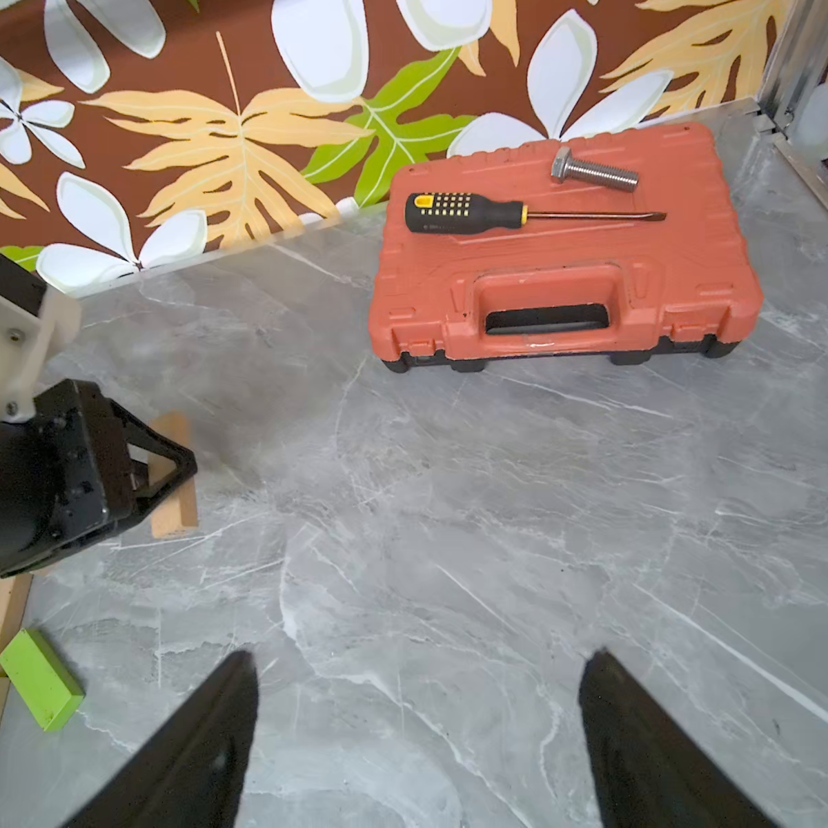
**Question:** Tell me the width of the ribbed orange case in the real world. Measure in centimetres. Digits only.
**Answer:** 26.0

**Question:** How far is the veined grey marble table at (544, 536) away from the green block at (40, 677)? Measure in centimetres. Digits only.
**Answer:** 36.4

